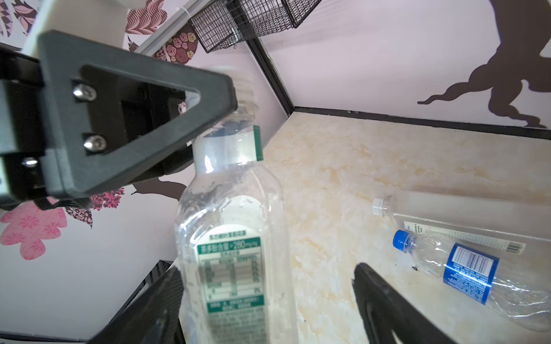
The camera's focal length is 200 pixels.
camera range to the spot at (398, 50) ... 429 millimetres
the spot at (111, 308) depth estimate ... 623 millimetres
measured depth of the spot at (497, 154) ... 367 millimetres
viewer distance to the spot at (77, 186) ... 79 millimetres
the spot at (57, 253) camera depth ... 499 millimetres
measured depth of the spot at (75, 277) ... 540 millimetres
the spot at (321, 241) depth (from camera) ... 436 millimetres
